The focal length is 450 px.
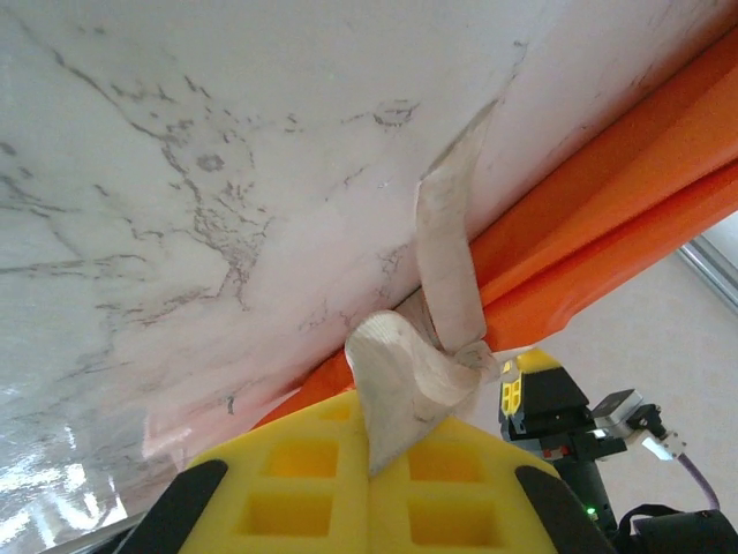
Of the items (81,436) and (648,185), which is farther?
(648,185)

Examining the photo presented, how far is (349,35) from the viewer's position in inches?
3.01

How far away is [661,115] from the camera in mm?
191

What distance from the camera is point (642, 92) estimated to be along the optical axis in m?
0.200

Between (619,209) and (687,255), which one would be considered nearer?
(619,209)

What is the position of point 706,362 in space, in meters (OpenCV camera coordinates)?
(0.518, 0.134, 0.683)

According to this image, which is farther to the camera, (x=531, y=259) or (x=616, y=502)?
(x=616, y=502)

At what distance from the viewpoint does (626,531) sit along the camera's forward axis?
0.341 m

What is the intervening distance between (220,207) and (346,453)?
0.186 ft

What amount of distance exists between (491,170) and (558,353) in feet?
2.086

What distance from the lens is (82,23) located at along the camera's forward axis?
5.2cm

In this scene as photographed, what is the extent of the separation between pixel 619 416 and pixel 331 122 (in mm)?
391

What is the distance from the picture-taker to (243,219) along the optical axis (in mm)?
103

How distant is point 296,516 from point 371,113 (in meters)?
0.078

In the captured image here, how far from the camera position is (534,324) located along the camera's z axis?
233mm

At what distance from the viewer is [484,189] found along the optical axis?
0.184 m

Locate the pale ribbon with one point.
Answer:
(444, 266)

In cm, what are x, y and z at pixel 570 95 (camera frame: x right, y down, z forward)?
(7.0, -6.2, 15.4)
